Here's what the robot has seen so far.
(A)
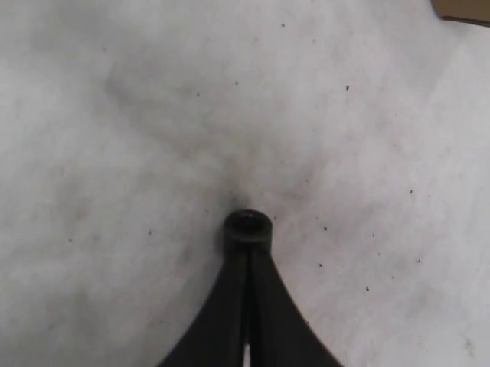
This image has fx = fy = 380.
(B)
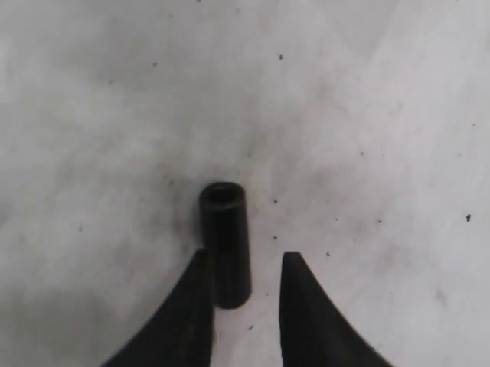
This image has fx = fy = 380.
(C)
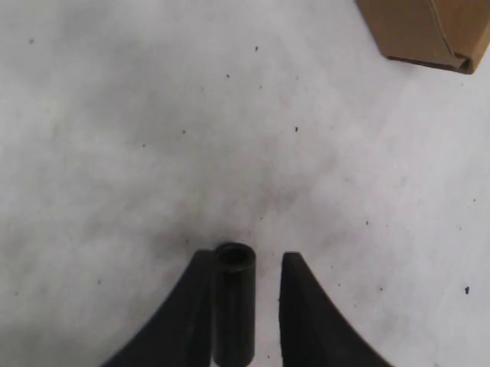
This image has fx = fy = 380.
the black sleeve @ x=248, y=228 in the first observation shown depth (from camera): 5.2in
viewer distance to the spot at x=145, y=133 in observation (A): 4.7in
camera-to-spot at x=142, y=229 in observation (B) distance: 5.3in
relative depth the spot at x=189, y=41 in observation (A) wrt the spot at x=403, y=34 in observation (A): -1.4in
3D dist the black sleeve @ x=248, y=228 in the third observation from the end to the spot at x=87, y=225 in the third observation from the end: 2.1in
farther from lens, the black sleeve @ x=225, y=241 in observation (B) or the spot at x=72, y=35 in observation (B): the black sleeve @ x=225, y=241 in observation (B)
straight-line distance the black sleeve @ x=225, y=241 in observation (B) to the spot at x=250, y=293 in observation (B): 1.3in
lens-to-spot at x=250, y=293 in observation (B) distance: 6.3in
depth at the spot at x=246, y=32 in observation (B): 5.2in
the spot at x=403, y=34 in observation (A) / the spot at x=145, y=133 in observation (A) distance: 4.3in
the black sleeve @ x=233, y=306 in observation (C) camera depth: 5.5in
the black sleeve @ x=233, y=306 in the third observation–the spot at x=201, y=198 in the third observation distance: 1.6in
